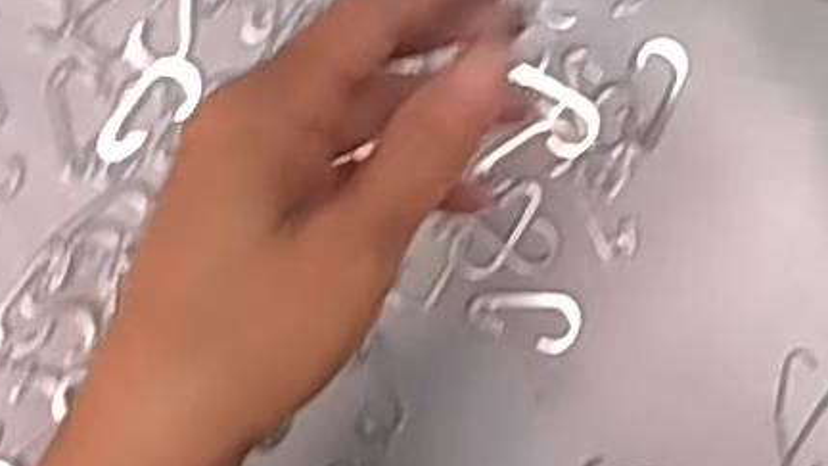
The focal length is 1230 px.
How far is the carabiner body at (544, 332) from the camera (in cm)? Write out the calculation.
Edges: (476, 295), (577, 341)
True size ≈ 3.6 cm
Size in the image = √((577 - 476)² + (341 - 295)²) = 111 px
Depth = focal length · true size / size in the image = 1230 · 3.6 / 111 = 39.9 cm
